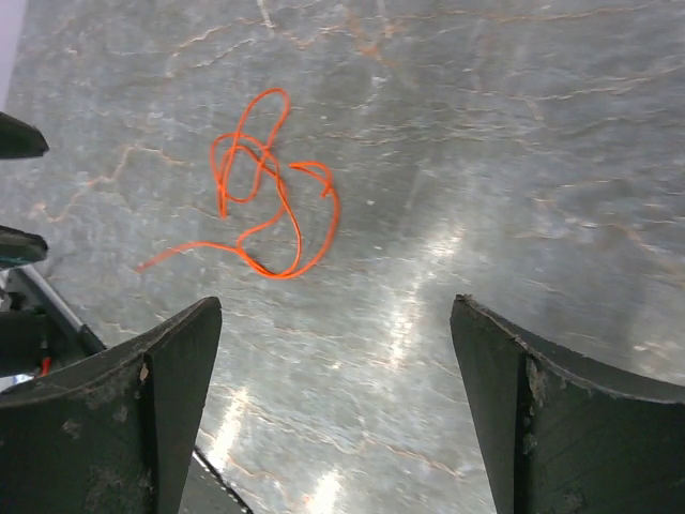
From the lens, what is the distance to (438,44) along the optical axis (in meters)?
0.216

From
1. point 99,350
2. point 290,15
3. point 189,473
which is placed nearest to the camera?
point 290,15

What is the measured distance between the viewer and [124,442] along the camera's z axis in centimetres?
8.4

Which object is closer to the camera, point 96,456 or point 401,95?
point 96,456

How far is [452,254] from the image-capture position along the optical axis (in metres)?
0.210

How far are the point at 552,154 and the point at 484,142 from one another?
3.2 cm

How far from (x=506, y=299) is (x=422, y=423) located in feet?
0.257

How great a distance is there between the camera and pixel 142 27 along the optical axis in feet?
1.161

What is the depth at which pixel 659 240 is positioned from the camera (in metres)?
0.166

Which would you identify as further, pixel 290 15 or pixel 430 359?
pixel 290 15

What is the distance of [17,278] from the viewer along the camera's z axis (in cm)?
45.0

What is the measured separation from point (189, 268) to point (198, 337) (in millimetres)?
200

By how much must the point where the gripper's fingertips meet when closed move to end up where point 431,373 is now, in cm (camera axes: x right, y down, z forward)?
(4.9, 4.1, 6.5)

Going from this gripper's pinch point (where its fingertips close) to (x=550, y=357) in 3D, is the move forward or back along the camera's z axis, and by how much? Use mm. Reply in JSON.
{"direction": "back", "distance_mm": 58}

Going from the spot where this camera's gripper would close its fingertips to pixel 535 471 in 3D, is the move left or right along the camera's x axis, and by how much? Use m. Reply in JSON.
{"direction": "right", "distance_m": 0.044}

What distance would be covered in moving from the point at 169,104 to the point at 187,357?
0.278m

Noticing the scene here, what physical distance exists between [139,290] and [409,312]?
0.240 meters

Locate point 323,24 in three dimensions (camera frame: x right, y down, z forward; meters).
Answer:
(-0.010, -0.143, 0.255)

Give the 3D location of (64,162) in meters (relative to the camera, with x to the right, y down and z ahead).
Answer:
(-0.280, -0.097, 0.420)

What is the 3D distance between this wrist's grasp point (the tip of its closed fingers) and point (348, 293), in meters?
0.092

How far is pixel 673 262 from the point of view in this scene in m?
0.163

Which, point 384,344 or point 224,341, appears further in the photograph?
point 224,341

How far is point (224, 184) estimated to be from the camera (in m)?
0.297

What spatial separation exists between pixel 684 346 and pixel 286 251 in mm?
202

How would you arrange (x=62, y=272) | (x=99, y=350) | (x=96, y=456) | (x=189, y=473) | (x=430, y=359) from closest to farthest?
(x=96, y=456) < (x=430, y=359) < (x=189, y=473) < (x=99, y=350) < (x=62, y=272)

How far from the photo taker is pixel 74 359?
38.3cm

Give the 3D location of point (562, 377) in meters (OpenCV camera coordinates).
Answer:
(0.042, 0.023, 0.079)
